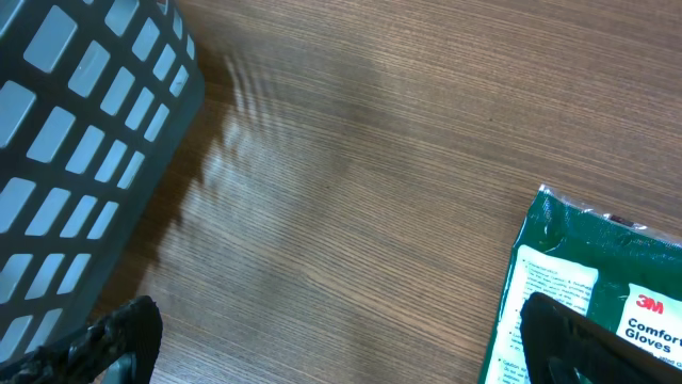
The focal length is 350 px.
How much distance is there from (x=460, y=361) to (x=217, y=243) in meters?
0.20

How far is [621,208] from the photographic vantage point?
0.829 feet

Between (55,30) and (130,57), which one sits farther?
(130,57)

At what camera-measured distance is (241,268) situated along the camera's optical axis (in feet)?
0.86

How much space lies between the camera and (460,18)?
0.30 meters

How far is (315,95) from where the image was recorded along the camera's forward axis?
0.959 ft

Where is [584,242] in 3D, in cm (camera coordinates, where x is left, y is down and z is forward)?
(-16.8, 3.5, 23.9)

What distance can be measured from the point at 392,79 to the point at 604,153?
6.86 inches

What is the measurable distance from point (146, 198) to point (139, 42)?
0.408 ft

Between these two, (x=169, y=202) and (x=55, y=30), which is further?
(x=169, y=202)

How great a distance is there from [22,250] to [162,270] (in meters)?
0.10

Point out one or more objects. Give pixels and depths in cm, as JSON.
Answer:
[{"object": "green glove package", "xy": [596, 300], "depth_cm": 22.7}]

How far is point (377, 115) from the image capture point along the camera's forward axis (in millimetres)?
284

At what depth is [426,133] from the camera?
277 millimetres

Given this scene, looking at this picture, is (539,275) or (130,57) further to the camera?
(539,275)

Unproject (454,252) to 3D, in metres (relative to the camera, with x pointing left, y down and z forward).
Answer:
(-0.082, 0.043, 0.254)

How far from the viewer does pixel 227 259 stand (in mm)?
264

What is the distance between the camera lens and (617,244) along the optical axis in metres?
0.24
